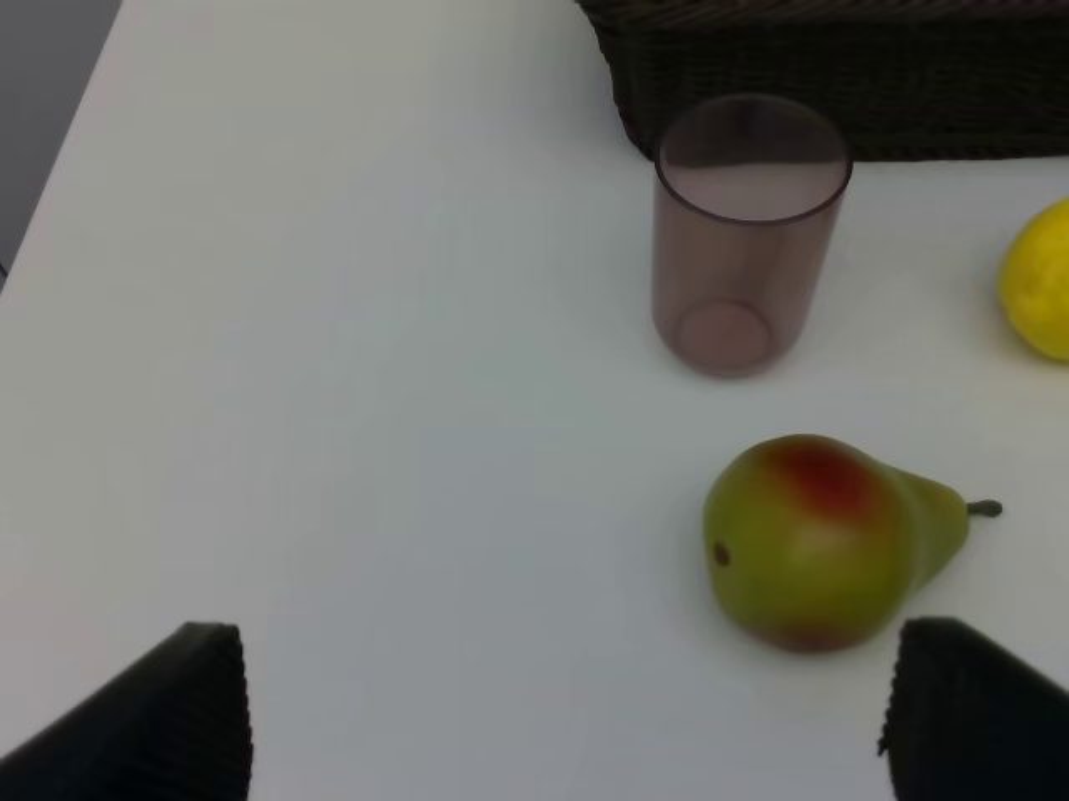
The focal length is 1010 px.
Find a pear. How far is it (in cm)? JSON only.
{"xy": [819, 541], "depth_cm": 31.7}
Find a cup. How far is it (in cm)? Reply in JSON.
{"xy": [747, 231], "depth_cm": 34.9}
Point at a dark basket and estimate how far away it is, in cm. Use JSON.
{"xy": [869, 92], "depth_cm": 45.8}
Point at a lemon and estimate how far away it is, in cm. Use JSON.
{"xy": [1039, 277], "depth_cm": 39.8}
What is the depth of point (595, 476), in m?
0.406
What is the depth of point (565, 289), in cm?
46.0
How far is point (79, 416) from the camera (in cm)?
42.2
